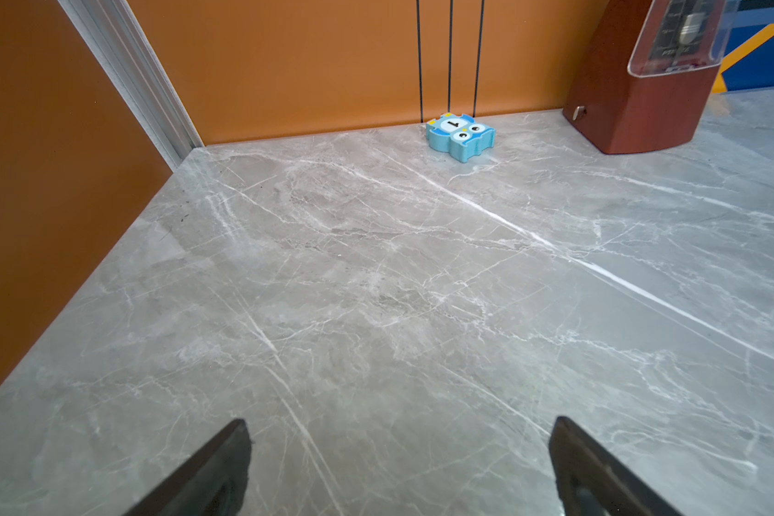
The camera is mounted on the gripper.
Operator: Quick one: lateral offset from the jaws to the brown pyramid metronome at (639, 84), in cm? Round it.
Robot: 21 to the right
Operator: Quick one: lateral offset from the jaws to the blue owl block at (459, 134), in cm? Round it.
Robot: 6 to the right
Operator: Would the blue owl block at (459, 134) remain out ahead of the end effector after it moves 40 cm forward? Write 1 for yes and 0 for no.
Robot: 0
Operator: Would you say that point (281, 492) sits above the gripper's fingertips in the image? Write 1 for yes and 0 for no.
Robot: 0
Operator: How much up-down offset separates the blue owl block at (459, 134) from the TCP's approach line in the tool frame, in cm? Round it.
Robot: 5 up
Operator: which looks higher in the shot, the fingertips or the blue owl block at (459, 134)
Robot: the blue owl block at (459, 134)
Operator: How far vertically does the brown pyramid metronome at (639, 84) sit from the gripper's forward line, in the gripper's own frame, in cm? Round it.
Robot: 9 up
